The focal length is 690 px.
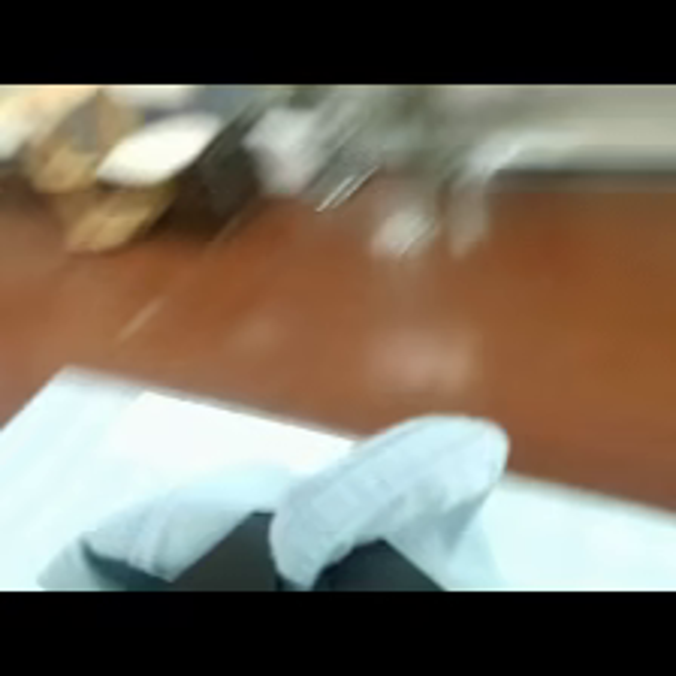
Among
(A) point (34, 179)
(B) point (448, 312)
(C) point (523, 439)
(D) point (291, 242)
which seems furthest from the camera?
(A) point (34, 179)

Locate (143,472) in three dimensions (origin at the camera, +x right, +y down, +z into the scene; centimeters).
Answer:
(-19.7, 12.6, 91.1)

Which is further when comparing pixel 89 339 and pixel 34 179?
pixel 34 179

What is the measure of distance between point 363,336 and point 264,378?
17.0cm

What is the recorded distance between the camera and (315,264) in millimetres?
1271

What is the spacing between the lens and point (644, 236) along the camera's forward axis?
44.64 inches

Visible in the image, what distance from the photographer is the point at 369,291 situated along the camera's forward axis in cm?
116.8

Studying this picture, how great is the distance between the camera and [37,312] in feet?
4.309

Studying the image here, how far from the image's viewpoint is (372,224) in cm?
134.2

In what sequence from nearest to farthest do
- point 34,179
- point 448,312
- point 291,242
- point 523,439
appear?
point 523,439 → point 448,312 → point 291,242 → point 34,179

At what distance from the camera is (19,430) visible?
102.9 centimetres

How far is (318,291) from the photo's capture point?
47.16 inches

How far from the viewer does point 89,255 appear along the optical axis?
4.805ft

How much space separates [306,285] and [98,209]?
63.1 cm

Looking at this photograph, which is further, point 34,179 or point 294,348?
point 34,179

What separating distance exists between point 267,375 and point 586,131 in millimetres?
865

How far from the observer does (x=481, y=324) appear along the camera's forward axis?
3.412ft

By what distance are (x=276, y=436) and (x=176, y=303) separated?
43.8 centimetres

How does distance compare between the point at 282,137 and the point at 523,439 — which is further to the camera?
the point at 282,137

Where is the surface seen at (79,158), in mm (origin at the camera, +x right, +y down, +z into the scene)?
(-485, -498, 1579)

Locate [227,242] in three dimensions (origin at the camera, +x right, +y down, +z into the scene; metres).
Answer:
(-0.132, -0.270, 1.394)

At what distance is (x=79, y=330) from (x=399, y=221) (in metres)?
0.631

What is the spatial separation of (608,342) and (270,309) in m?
0.528
